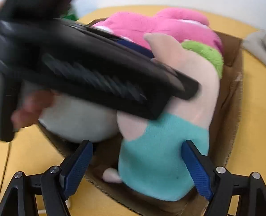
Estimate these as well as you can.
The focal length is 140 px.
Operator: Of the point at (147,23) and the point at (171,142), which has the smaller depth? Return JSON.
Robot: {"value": "point at (171,142)"}
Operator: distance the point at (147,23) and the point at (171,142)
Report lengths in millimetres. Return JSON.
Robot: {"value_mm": 212}
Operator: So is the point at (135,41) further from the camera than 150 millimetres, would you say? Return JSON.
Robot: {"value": true}
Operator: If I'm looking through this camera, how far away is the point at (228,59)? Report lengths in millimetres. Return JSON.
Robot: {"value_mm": 240}
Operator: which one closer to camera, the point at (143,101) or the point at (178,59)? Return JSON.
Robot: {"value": "point at (143,101)"}
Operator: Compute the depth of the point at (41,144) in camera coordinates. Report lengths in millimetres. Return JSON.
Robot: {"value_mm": 245}
